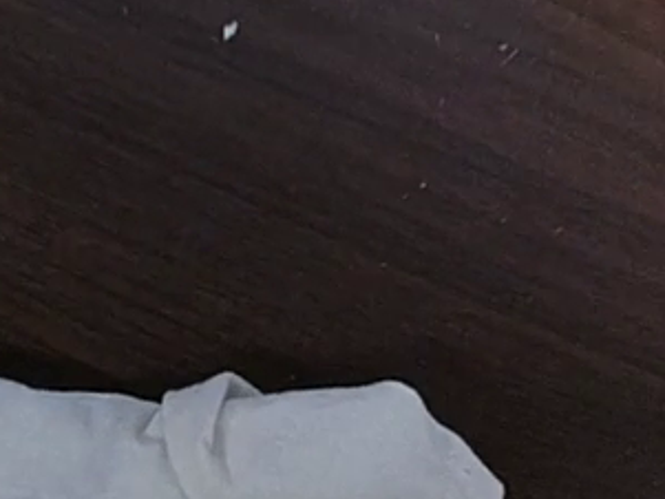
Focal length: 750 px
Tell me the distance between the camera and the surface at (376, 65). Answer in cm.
approx. 18.3 centimeters
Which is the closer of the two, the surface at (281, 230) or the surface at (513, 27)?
the surface at (281, 230)
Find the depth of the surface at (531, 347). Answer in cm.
approx. 16.9 centimeters
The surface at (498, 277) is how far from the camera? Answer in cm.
approx. 17.3 centimeters
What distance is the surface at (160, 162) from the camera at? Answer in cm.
approx. 16.5 centimeters
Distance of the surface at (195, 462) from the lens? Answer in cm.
approx. 12.8 centimeters
